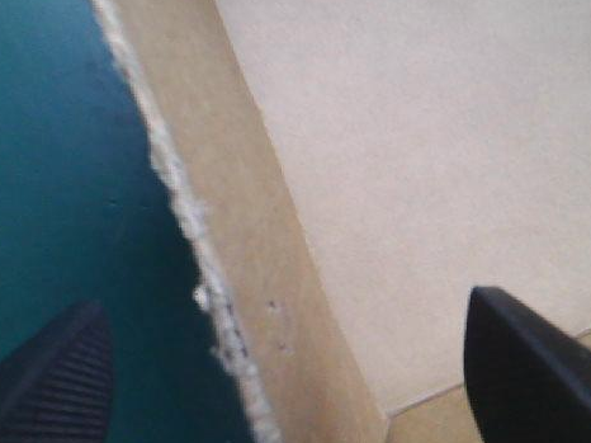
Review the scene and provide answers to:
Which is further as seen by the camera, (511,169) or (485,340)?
(511,169)

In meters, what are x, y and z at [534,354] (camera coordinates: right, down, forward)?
(0.034, 0.019, 0.094)

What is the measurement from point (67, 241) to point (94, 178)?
0.023 metres

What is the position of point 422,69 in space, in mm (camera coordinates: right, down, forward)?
(43, -51, 209)

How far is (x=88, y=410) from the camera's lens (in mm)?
108

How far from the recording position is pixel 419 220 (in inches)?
8.59

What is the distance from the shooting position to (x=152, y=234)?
0.212 metres

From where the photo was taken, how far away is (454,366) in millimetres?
229

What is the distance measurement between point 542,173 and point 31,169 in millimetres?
172

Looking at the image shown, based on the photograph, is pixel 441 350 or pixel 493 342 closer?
pixel 493 342

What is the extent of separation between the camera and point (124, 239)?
21.0 centimetres

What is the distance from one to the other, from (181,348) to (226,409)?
0.027 meters

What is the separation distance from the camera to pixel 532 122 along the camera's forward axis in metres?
0.217

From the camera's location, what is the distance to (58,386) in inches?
3.79

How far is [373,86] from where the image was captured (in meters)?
0.209

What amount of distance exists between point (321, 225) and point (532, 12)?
101 millimetres

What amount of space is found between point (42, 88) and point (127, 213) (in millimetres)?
48

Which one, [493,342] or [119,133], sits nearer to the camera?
[493,342]

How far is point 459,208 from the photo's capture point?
0.719 ft

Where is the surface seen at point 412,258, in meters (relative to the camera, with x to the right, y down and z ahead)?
(0.041, 0.013, 0.220)

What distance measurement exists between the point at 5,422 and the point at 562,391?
7.1 centimetres
